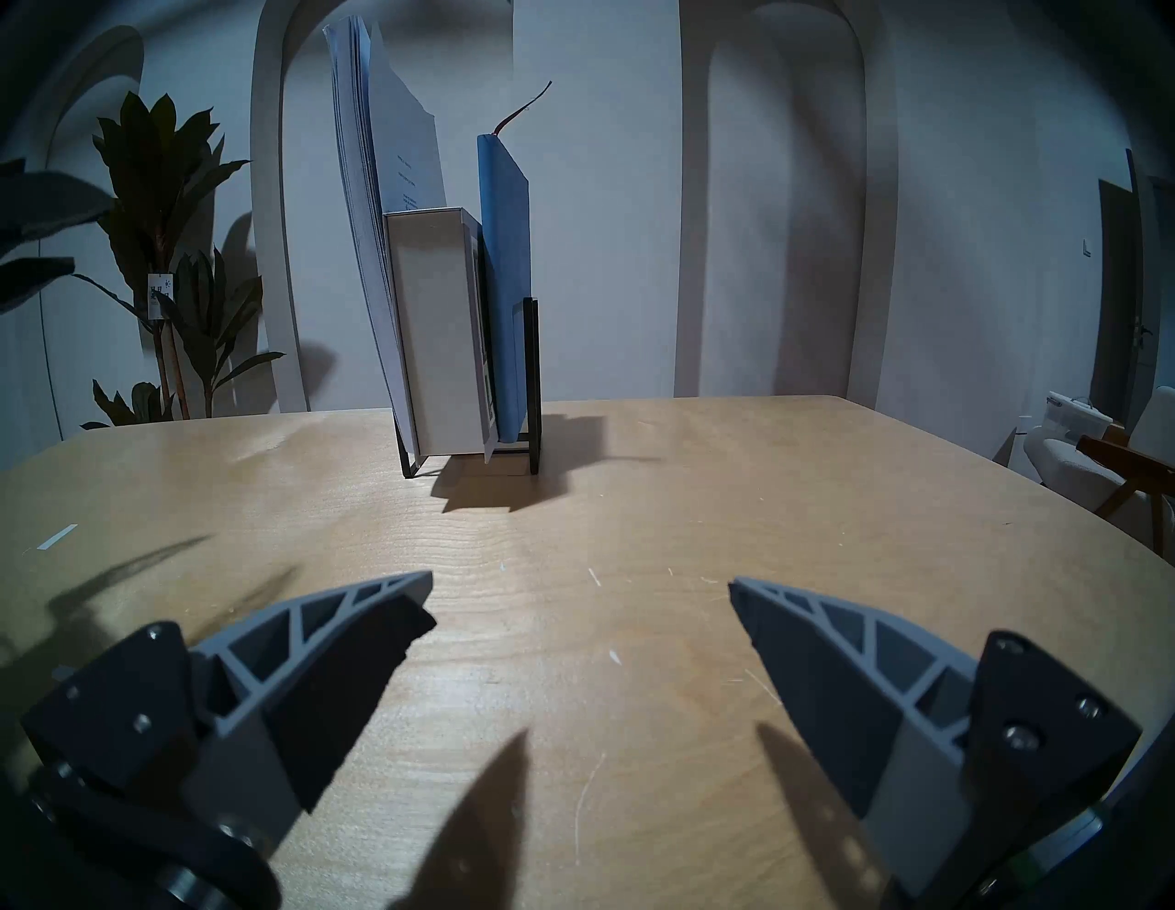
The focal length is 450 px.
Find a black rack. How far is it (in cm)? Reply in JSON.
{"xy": [532, 437], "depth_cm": 36.8}
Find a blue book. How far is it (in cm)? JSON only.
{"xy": [503, 185], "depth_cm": 28.6}
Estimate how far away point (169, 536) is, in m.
0.27
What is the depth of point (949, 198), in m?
1.34
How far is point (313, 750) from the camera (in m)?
0.07
